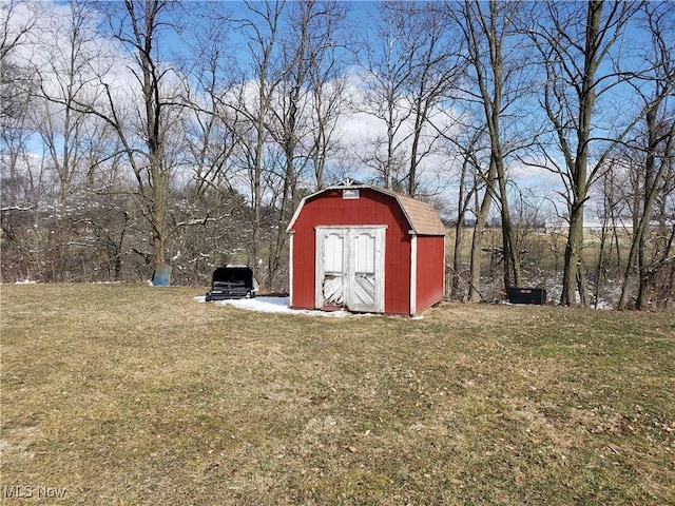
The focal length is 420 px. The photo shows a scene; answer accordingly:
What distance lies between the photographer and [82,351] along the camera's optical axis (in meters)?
6.74

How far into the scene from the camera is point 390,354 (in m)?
6.94

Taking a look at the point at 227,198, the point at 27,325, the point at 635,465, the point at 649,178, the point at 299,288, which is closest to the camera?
the point at 635,465

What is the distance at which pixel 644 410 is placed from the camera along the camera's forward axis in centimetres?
482

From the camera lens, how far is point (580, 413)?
4.79 meters

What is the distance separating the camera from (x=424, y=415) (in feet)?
15.5

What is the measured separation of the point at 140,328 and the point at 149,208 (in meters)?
11.1

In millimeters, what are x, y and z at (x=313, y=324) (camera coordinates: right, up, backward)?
(-511, -1534, -9062)

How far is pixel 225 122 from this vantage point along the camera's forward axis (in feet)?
65.8

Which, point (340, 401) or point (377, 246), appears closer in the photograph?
point (340, 401)

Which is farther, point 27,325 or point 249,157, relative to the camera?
point 249,157

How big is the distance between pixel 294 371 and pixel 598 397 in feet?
13.0

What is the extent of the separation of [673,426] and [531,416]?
1.40 meters

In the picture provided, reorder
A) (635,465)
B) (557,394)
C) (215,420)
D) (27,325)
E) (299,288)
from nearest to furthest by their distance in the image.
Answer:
1. (635,465)
2. (215,420)
3. (557,394)
4. (27,325)
5. (299,288)

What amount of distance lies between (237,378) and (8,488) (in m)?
2.78

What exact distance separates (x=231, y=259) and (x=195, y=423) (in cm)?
1792

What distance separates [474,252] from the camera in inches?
723

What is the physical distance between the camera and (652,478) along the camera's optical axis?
354 cm

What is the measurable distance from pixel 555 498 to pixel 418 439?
1.28 m

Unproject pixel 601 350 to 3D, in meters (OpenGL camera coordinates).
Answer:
(4.57, -1.69, -7.27)

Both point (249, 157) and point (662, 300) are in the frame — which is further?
point (249, 157)

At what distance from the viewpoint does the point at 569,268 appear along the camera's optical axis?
44.3 ft

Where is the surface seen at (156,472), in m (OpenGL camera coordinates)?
(-1.52, -1.85, -3.54)
